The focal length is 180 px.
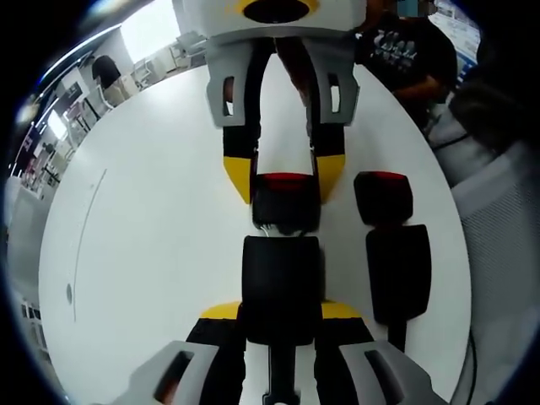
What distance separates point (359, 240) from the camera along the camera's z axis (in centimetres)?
14.0

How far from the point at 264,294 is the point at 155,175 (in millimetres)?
197

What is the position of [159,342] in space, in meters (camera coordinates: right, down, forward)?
(-0.113, 0.119, 0.108)

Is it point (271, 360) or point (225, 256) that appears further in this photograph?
point (225, 256)

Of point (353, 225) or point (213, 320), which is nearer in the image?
point (213, 320)

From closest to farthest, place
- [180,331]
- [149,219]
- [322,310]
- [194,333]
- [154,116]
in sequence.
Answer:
1. [194,333]
2. [322,310]
3. [180,331]
4. [149,219]
5. [154,116]

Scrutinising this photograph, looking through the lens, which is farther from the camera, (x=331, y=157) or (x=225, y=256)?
(x=225, y=256)

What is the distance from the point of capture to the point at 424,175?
0.542 feet

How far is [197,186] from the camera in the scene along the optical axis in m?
0.172

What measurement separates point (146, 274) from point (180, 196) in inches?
3.57

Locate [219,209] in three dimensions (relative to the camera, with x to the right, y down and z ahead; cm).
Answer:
(-5.4, -0.6, 15.9)

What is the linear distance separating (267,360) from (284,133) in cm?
22.9

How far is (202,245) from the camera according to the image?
14.6 cm

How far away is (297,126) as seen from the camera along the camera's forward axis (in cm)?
20.0

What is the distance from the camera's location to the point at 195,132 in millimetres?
211

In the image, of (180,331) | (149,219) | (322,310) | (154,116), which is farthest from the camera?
(154,116)

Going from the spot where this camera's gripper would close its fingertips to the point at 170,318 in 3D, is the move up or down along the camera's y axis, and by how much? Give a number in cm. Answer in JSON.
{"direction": "down", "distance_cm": 3.3}

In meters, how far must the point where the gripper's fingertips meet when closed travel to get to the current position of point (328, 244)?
0.058

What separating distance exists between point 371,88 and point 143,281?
476 mm

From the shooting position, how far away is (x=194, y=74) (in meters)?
0.350

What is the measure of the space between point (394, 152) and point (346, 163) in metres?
0.078

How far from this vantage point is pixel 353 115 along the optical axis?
97mm

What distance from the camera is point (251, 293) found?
0.335 feet

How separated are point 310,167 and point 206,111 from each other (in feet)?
0.650

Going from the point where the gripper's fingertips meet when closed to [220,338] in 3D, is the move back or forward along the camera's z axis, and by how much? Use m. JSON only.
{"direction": "back", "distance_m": 0.055}

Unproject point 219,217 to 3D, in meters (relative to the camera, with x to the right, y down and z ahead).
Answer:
(-0.053, 0.001, 0.156)

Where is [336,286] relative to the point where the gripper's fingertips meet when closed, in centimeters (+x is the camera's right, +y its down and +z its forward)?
(4.2, -0.4, 1.1)
